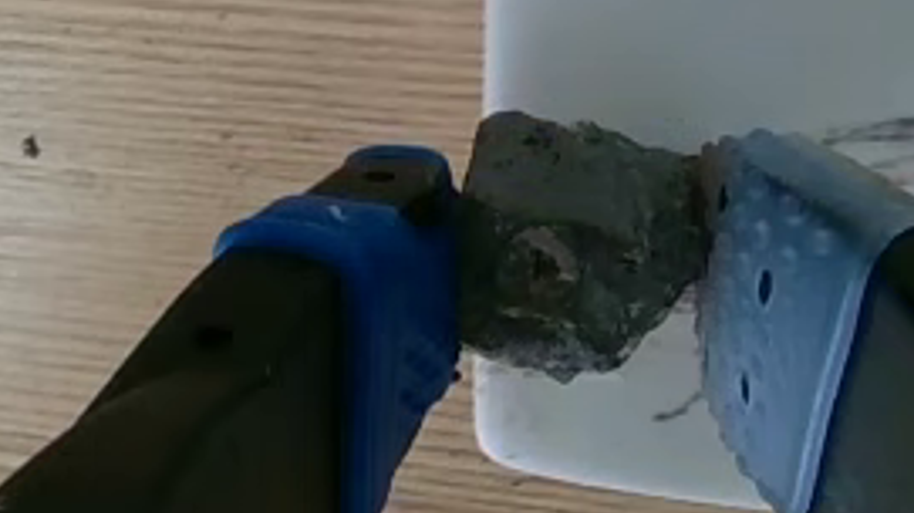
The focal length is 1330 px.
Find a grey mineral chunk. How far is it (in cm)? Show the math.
Pixel: (578, 231)
Edges: (458, 226), (695, 279)
Size in the image = √((695 - 458)² + (279 - 226)²) = 243 px
Physical size ≈ 2.4 cm
Depth = focal length × physical size / size in the image = 1330 × 2.4 / 243 = 13.1 cm
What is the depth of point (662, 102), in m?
0.120
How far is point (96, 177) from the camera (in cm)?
15.1
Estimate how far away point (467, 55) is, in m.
0.136
